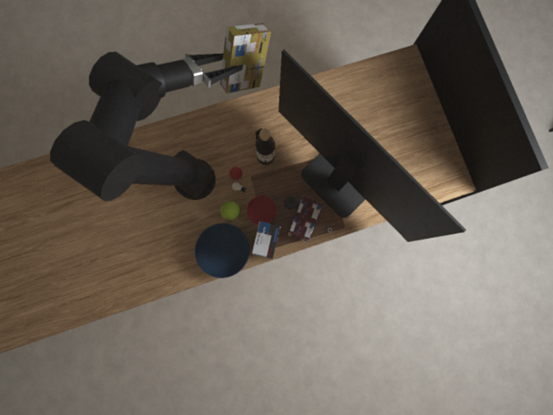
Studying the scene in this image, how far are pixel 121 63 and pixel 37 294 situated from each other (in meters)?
0.83

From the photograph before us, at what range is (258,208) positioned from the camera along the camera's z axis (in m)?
1.30

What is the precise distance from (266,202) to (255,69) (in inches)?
17.28

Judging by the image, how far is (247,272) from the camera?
1892mm

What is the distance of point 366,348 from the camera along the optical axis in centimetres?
184.8

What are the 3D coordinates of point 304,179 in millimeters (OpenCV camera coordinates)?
(93, -92, 1315)

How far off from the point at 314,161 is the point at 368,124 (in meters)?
0.23

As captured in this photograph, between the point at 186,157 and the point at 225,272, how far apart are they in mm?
377

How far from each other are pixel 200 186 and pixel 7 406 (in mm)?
1475

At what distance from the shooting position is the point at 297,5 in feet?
6.90

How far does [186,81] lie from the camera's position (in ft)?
2.99

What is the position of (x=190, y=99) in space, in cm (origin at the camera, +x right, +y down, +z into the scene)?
(-43.6, -55.0, 201.5)

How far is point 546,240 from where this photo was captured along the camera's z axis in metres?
1.94

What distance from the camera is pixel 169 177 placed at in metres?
0.97

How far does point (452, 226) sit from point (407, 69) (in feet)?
2.42

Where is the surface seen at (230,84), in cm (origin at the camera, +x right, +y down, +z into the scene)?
(-11.9, -32.1, 103.0)

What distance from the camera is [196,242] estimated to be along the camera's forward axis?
4.082ft

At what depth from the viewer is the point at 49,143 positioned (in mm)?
1968
